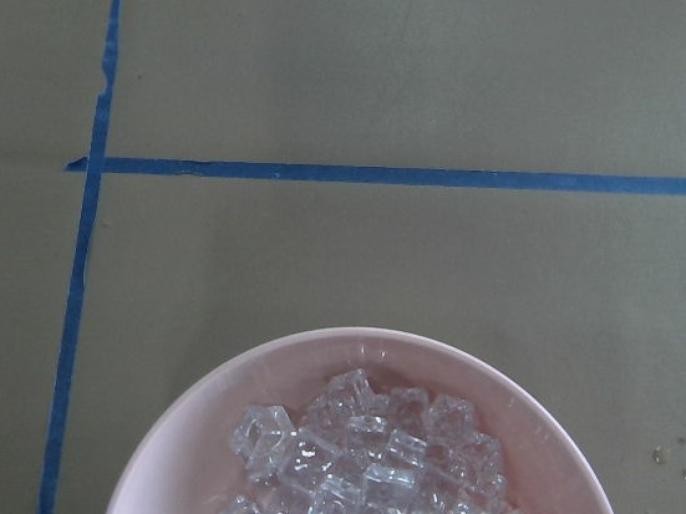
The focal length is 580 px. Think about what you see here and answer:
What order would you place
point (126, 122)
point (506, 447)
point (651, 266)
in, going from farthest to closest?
1. point (126, 122)
2. point (651, 266)
3. point (506, 447)

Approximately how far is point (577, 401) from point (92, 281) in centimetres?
28.7

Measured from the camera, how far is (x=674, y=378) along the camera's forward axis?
31.5 cm

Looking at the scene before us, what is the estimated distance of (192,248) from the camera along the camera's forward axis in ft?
1.128

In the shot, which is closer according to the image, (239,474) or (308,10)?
(239,474)

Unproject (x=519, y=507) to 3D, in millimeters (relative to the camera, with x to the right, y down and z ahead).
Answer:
(84, 119, 275)

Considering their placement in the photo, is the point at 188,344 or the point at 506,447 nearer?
the point at 506,447

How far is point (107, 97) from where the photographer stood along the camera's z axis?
362 millimetres

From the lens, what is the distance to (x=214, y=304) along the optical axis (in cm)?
33.8

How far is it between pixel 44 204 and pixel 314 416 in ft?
0.702

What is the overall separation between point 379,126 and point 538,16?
119mm

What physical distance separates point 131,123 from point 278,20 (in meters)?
0.113

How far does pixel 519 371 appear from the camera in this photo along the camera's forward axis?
12.63 inches

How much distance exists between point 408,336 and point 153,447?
0.112 metres

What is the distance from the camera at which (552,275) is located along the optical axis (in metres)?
0.327

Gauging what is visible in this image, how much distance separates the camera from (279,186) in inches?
13.61

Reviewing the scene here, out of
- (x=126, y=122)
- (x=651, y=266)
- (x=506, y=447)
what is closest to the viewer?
(x=506, y=447)

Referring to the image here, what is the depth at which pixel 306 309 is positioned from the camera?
333mm

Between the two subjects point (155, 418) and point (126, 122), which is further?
point (126, 122)

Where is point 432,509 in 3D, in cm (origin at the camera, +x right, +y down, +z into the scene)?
(4.2, 11.8, 26.8)

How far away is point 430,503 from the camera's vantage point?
0.884 ft

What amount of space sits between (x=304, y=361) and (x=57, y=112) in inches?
9.27

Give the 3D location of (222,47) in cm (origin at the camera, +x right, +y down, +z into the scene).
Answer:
(-7.6, -13.2, 36.2)
